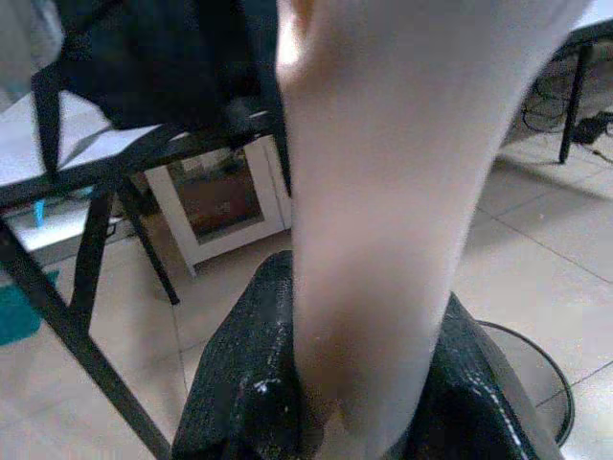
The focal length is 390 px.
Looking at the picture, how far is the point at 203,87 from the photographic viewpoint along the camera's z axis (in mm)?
288

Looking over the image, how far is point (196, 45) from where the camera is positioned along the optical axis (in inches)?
10.58

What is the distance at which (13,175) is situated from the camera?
1.157ft

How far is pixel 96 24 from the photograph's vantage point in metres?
0.344

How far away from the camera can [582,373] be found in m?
0.784

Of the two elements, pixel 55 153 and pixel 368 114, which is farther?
pixel 55 153

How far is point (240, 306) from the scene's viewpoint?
0.224 feet

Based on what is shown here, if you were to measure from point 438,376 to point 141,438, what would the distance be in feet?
2.436

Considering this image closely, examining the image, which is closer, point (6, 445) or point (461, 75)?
point (461, 75)

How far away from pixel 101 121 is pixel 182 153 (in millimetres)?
155

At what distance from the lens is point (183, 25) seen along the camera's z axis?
0.258 metres

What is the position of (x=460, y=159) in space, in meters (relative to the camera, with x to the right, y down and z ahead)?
(0.021, -0.010, 0.052)

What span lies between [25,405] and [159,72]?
1.034m

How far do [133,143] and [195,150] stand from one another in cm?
5.7

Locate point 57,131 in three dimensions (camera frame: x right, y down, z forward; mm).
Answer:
(-227, -93, 345)

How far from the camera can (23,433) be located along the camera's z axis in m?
0.877

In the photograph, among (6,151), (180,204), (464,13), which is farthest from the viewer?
(180,204)

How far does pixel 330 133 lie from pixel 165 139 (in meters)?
0.345

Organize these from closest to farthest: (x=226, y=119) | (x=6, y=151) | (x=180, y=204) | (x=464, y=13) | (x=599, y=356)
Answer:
(x=464, y=13) → (x=226, y=119) → (x=6, y=151) → (x=599, y=356) → (x=180, y=204)

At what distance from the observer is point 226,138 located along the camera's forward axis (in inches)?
13.31

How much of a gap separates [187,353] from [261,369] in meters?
1.030

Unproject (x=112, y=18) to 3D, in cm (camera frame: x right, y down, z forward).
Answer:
(-17.7, -19.6, 34.3)

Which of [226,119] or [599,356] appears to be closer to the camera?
[226,119]
